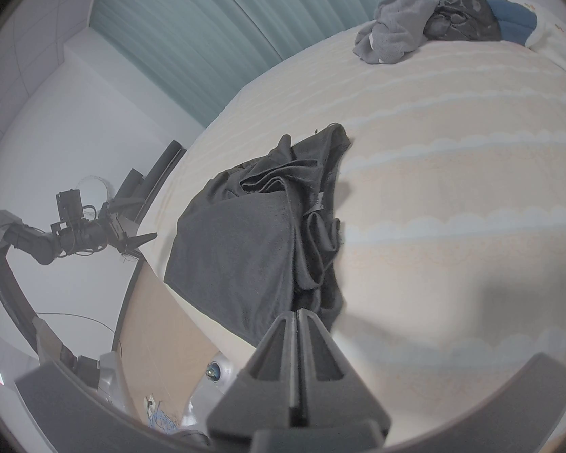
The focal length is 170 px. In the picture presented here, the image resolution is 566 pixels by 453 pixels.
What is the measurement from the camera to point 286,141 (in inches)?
8.42

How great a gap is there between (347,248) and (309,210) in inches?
1.71

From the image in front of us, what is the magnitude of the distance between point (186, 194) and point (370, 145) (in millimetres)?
489

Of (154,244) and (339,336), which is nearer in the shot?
(339,336)

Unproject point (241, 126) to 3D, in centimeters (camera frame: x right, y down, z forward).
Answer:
(-12.6, -29.4, 47.1)

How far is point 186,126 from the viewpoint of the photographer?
6.893 ft

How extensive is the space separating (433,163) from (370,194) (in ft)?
0.195

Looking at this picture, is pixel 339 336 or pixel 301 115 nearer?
pixel 339 336

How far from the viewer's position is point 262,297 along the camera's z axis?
123 millimetres

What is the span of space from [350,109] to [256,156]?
172 millimetres

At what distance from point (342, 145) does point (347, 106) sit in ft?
0.323

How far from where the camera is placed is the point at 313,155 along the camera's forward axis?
7.18 inches

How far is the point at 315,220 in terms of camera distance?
0.132 metres

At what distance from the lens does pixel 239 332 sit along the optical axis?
127 millimetres

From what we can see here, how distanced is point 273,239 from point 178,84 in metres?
2.678

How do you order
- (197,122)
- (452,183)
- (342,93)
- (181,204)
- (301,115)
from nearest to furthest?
(452,183)
(342,93)
(301,115)
(181,204)
(197,122)

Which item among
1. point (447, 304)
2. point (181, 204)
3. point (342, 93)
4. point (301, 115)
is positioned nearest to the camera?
point (447, 304)

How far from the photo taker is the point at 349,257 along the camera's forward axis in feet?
0.397

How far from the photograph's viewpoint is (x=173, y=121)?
1960mm

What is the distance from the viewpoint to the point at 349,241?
0.127 metres

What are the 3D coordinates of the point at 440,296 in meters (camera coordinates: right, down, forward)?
(0.088, 0.041, 0.074)

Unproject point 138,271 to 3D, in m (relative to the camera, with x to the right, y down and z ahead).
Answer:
(-2.123, 0.668, 2.127)
